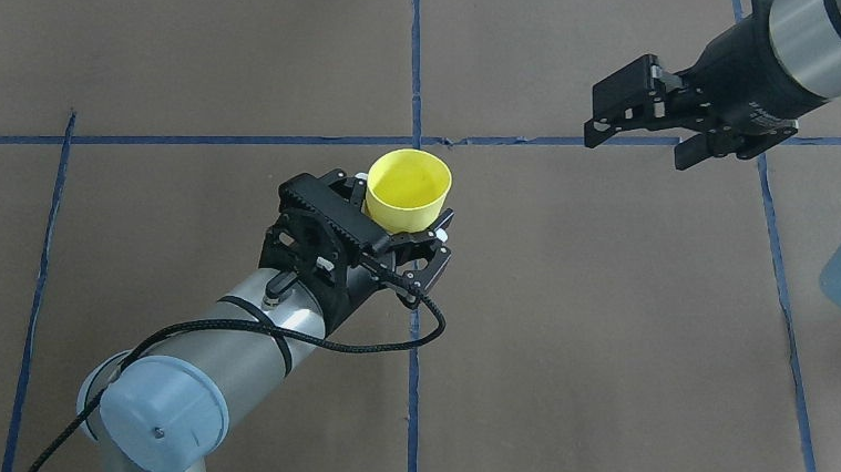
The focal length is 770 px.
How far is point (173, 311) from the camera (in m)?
0.822
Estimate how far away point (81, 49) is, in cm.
93.6
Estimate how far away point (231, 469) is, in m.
0.767
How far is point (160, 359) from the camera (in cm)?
50.4
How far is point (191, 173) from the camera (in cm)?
88.4
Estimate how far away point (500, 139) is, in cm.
90.1
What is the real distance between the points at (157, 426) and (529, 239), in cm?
47.9
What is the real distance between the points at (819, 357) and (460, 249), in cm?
39.4
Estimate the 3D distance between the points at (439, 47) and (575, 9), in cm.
18.0
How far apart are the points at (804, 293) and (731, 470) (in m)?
0.209
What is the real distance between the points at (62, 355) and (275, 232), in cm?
39.0
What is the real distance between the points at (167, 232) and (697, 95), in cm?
58.0
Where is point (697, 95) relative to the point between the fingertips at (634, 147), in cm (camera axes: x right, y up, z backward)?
1.6, 2.4, 10.5
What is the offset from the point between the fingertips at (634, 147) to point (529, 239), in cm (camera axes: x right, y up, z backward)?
-6.0, -7.8, -21.7
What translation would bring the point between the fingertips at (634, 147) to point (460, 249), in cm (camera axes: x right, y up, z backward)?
-13.6, -8.9, -21.3
